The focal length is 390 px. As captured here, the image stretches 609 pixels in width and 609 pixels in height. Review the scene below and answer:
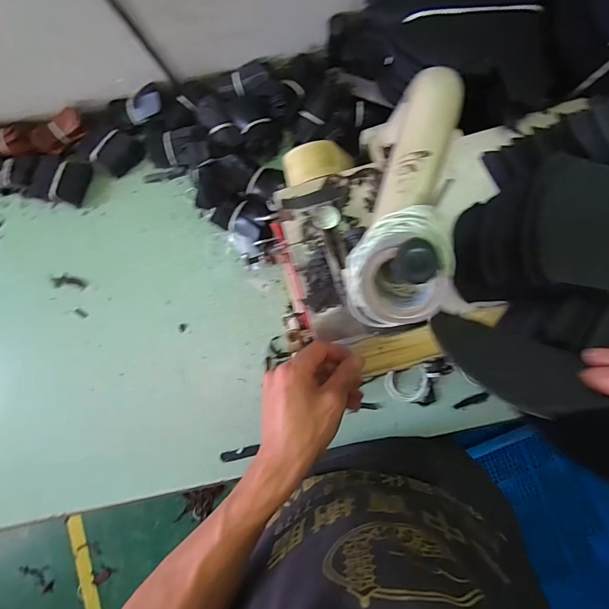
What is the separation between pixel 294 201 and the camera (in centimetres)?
40.9

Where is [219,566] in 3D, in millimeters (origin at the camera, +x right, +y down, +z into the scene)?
(-64, 197, 306)

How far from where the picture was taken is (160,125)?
53.0 cm

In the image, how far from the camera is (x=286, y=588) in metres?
0.28

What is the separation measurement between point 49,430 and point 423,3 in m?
0.74

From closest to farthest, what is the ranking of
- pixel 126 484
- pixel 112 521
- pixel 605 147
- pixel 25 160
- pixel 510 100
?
pixel 605 147 → pixel 510 100 → pixel 25 160 → pixel 126 484 → pixel 112 521

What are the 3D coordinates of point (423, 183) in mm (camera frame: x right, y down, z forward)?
(87, -89, 284)

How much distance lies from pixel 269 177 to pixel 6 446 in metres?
0.54

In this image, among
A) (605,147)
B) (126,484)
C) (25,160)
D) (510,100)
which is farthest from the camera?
(126,484)

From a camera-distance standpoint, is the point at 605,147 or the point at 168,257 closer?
the point at 605,147

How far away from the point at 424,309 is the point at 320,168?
0.813 ft

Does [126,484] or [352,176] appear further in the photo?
[126,484]

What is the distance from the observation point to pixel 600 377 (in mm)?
195

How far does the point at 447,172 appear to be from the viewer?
405 mm

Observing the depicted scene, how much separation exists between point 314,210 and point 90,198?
0.36 meters

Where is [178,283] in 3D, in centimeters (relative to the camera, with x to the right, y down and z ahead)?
(-17.8, -3.1, 56.0)

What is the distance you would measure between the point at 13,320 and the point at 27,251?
3.88 inches

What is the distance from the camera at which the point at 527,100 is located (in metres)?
0.37

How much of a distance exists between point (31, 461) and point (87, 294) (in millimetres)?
266

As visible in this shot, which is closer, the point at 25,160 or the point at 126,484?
the point at 25,160

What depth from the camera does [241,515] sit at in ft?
1.02

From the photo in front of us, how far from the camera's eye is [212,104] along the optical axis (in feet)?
1.71

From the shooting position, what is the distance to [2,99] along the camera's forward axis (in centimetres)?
50.0
